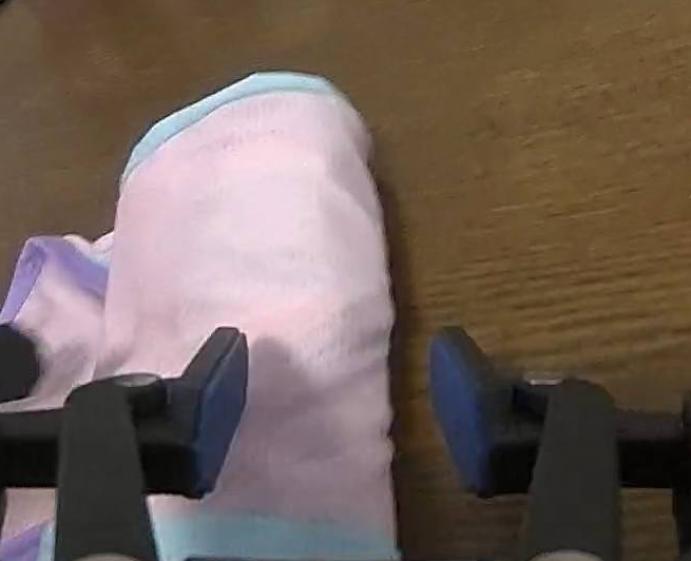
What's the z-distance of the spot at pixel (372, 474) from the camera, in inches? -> about 7.2 inches
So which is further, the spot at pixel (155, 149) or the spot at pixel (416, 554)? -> the spot at pixel (155, 149)
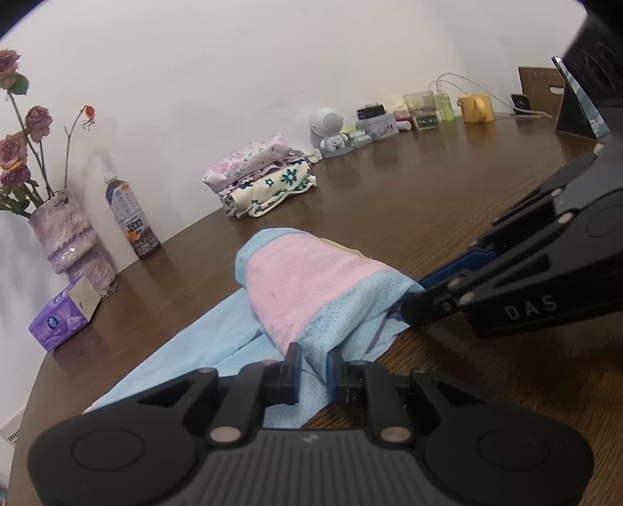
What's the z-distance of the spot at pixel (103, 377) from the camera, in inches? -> about 9.8 inches
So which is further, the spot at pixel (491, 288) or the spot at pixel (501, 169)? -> the spot at pixel (501, 169)
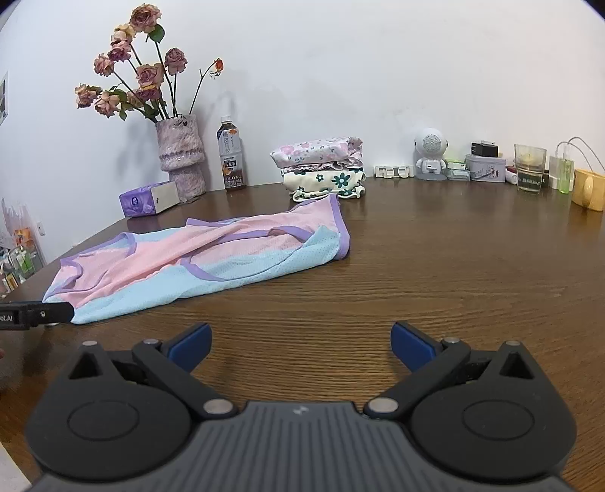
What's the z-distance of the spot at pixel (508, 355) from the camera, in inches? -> about 2.7 inches
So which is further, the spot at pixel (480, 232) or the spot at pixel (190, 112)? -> the spot at pixel (190, 112)
